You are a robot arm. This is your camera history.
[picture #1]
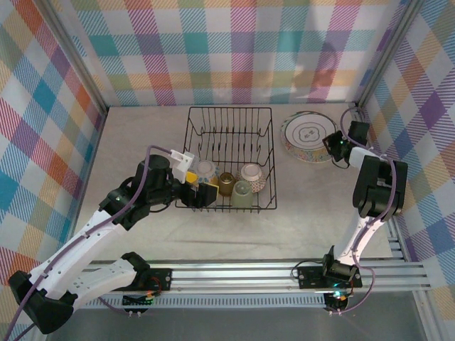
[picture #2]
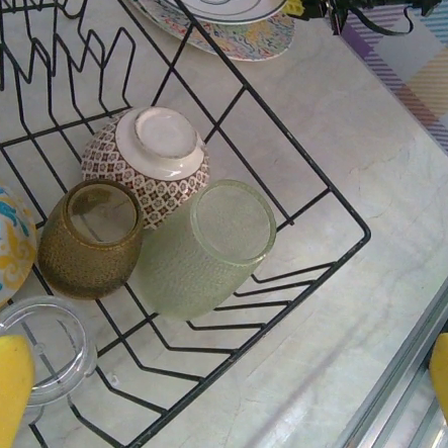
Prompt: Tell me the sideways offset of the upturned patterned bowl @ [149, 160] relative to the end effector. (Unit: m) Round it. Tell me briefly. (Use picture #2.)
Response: Approximately 0.06 metres to the left.

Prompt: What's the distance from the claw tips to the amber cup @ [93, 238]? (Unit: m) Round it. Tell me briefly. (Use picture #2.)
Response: Around 0.17 metres to the amber cup @ [93, 238].

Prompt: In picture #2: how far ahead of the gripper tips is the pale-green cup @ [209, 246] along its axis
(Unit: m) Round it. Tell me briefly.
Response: Something like 0.13 metres.

